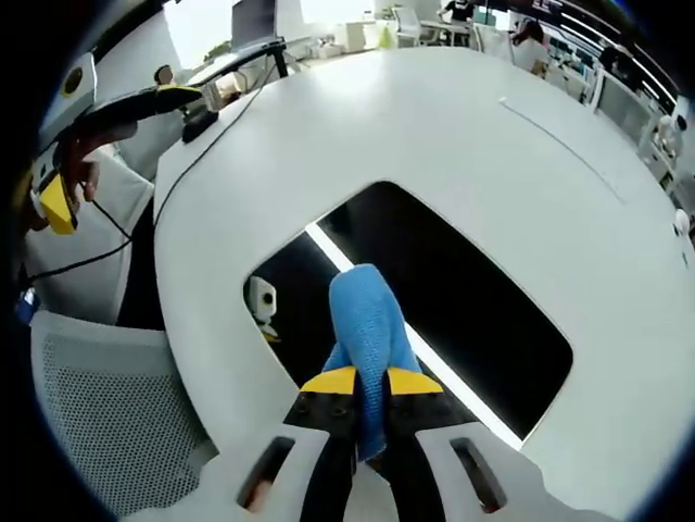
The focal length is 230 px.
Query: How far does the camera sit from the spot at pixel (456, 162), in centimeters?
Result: The depth is 20 cm.
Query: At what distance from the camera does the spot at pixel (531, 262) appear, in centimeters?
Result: Looks like 15 cm.
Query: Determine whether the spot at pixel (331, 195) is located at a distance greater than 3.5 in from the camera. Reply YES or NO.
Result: YES
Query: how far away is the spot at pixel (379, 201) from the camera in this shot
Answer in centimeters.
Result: Roughly 18 cm from the viewpoint.
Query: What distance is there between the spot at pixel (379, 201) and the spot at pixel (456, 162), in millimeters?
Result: My estimate is 101 mm.
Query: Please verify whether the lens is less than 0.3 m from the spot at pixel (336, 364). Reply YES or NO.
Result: YES
